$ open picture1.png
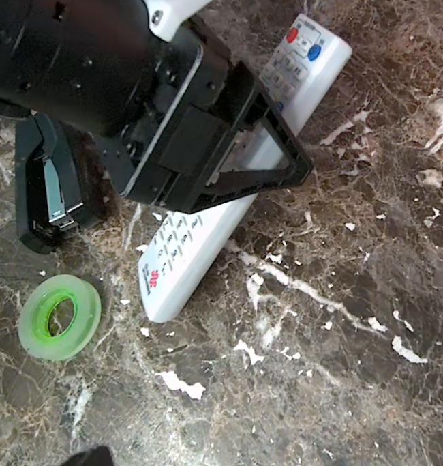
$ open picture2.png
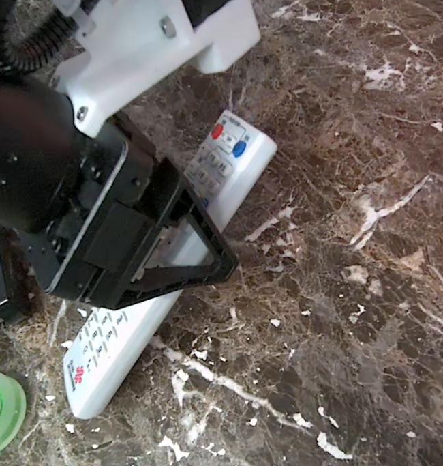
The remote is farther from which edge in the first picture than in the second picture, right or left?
Left
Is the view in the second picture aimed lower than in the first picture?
No
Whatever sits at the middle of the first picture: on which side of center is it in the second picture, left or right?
Left
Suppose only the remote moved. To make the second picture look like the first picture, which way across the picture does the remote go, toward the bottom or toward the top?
Toward the top
